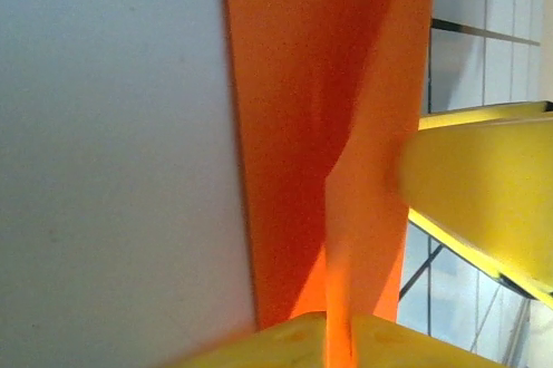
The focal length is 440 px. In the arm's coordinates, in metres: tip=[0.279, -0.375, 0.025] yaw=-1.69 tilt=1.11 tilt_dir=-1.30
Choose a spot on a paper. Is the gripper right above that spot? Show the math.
Paper: pixel (312, 71)
Going straight down, the gripper lands at: (285, 321)
Gap right in the picture: about 0.007 m
Gap up in the picture: about 0.056 m
Picture right, in the arm's axes = (cos(yaw), sin(yaw)) = (cos(-1.69), sin(-1.69)) = (-0.119, -0.993)
Picture up, in the arm's axes = (-sin(yaw), cos(yaw)) = (0.993, -0.119)
Move = gap right * picture right + gap up * picture up = 0.007 * (-0.119, -0.993) + 0.056 * (0.993, -0.119) = (0.055, -0.014) m
Target = tip + move = (0.279, -0.375) + (0.055, -0.014) = (0.334, -0.389) m
Length of the move = sqrt(0.055^2 + (-0.014)^2) = 0.057 m
Lined up (within 0.02 m)? 0.057 >= 0.02, so no
